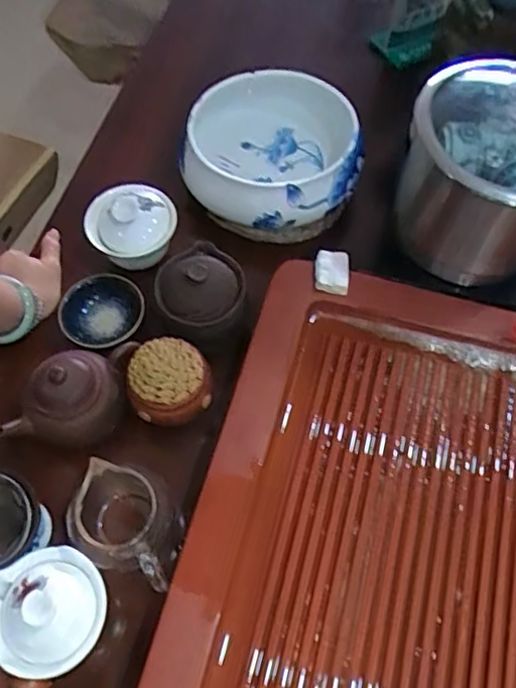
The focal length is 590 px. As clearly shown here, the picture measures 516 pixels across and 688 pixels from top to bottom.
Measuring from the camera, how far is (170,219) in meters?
0.617

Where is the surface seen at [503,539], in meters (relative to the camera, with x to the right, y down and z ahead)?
(0.204, 0.163, 0.491)

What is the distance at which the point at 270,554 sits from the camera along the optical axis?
1.557ft

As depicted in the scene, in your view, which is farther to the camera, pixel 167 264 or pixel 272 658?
pixel 167 264

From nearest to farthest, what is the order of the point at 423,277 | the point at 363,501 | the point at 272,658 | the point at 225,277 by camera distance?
the point at 272,658, the point at 363,501, the point at 225,277, the point at 423,277

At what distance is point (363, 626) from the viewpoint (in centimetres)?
45.8

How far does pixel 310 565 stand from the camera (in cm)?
47.4

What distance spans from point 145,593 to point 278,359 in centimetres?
29.7

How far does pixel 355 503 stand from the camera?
1.642 ft

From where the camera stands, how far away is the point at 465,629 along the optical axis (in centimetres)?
46.4

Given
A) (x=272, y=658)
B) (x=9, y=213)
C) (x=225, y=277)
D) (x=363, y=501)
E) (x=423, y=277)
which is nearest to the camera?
(x=272, y=658)

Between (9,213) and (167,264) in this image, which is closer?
(167,264)

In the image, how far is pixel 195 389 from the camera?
51.7 centimetres

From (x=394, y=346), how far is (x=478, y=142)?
210 mm

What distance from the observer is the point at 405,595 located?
1.542 ft

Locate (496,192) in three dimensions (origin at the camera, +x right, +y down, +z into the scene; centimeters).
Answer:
(18.6, -11.8, 46.4)

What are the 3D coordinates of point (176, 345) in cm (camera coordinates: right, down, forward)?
(-7.2, 0.1, 52.4)

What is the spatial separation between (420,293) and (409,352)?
2.37 inches

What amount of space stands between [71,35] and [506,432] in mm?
1097

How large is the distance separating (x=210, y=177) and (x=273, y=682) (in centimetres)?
47.1

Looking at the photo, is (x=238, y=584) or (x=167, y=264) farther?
(x=167, y=264)

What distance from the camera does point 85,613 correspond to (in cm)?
44.6

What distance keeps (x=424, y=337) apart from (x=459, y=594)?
0.234 metres
